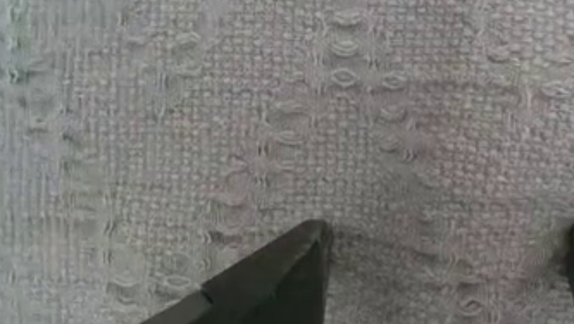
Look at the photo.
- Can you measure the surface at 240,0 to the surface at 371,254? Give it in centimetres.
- about 5.5 cm
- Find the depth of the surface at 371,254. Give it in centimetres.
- about 10.9 cm
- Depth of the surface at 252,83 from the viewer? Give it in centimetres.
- about 11.0 cm
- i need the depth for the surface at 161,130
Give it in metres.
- about 0.116 m
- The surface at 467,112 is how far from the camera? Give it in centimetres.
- about 10.0 cm
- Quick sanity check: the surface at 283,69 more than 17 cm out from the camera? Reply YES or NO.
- NO
